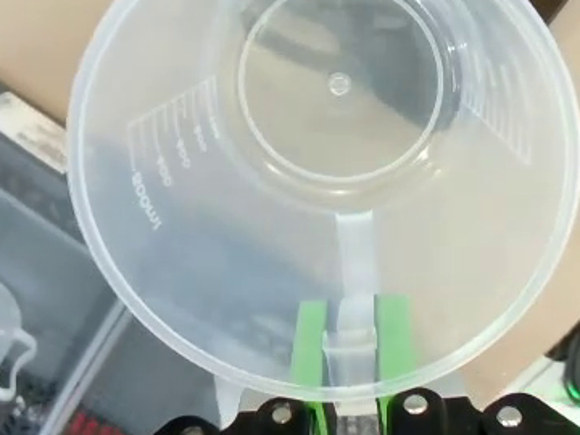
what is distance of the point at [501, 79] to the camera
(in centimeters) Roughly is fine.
13 centimeters or so.
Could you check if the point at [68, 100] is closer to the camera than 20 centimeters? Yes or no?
no
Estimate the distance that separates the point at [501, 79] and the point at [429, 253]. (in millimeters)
48 millimeters
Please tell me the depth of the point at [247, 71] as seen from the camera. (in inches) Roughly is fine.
I'd say 7 inches.
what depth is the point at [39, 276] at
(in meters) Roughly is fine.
About 0.51 meters from the camera.
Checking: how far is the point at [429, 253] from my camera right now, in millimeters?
Somewhere near 148 millimeters.
